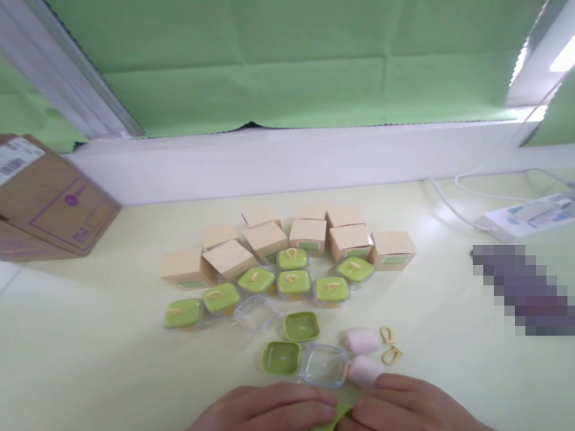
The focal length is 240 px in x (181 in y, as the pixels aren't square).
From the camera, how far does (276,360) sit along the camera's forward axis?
0.265m

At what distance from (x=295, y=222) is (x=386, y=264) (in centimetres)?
15.5

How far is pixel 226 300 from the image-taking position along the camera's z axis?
304mm

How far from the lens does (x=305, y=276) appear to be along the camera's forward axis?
0.320 m

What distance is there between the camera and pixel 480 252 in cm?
36.1

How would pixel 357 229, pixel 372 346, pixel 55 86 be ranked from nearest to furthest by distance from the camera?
pixel 372 346, pixel 357 229, pixel 55 86

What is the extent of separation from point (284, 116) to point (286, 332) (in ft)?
1.515

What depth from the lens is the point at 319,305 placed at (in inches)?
12.37

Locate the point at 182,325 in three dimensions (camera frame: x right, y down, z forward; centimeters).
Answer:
(-12.8, 17.8, 28.8)

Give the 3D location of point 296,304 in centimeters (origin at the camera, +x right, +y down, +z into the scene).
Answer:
(1.2, 16.3, 31.9)

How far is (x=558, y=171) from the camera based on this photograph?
485 mm

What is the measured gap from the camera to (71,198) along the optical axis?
0.456 m

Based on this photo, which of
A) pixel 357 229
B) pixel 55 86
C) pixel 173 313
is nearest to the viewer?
pixel 173 313

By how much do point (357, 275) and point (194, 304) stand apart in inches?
8.50

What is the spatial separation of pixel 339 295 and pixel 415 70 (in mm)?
545

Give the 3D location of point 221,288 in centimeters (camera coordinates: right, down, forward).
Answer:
(-8.6, 12.9, 31.4)

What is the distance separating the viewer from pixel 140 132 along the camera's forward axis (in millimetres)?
538

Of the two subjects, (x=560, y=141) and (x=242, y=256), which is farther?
(x=560, y=141)

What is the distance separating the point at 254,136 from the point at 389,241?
33.6cm

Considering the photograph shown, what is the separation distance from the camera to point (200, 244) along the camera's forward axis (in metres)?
0.364

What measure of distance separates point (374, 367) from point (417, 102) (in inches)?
22.70

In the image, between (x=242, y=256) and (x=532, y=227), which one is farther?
(x=532, y=227)
